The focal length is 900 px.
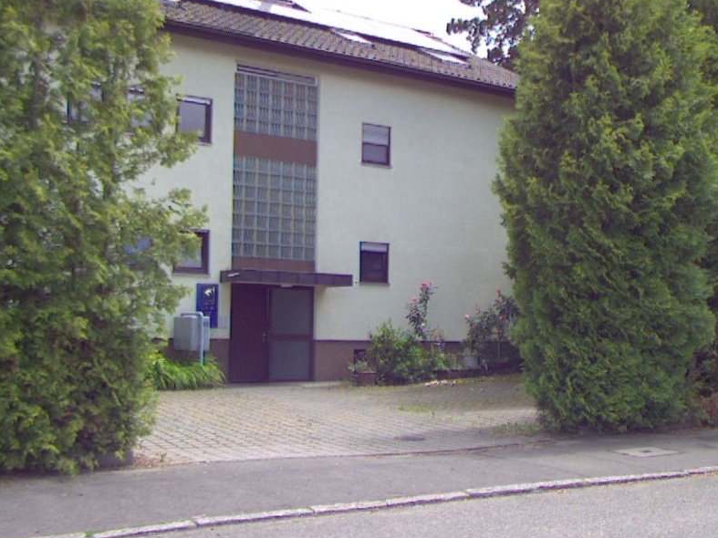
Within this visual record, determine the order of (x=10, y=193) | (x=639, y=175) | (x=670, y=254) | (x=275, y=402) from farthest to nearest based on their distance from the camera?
(x=275, y=402) > (x=670, y=254) > (x=639, y=175) > (x=10, y=193)

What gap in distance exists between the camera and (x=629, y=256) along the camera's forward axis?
12.0 meters

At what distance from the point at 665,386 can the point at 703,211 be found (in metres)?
2.38

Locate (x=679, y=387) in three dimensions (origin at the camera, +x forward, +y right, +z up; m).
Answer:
(12.98, 4.64, -1.65)

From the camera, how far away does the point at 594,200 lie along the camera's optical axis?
1163 centimetres

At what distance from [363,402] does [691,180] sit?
20.9 feet

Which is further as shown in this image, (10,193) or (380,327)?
(380,327)

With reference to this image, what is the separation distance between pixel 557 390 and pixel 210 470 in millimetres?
5198

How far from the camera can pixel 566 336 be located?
1206 cm

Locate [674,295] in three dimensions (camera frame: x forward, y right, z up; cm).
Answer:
(1279, 449, -38)

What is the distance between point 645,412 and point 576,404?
1.32 metres

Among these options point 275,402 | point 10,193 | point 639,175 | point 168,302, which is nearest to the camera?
point 10,193

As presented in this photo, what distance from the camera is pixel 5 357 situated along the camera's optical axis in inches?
327

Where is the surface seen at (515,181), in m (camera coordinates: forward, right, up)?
(12.18, 2.11, 1.12)

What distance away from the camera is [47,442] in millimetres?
8326

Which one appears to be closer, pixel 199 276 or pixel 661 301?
pixel 661 301

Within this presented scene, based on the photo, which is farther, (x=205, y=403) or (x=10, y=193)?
(x=205, y=403)

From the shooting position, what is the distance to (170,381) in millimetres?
17409

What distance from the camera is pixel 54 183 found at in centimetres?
811

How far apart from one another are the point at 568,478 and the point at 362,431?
148 inches

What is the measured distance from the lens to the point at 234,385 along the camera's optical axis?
17530 millimetres

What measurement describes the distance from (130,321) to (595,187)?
6.10 meters

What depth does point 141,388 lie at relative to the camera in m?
9.07
